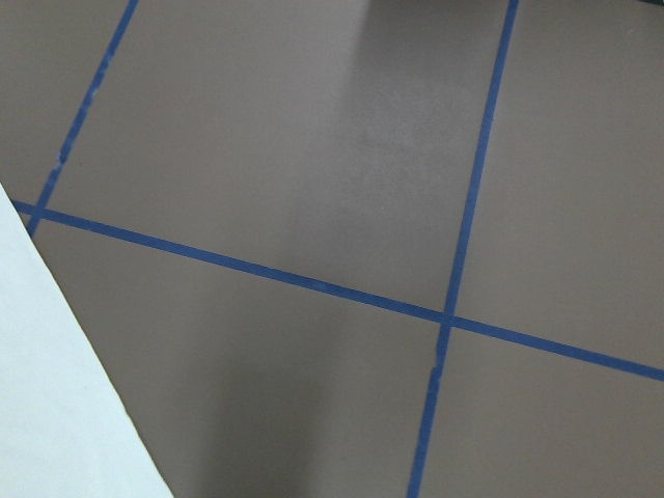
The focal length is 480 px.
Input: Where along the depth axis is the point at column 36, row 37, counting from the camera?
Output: ~51 centimeters
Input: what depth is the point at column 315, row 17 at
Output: ~52 centimeters
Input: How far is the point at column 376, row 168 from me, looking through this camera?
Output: ~48 centimeters
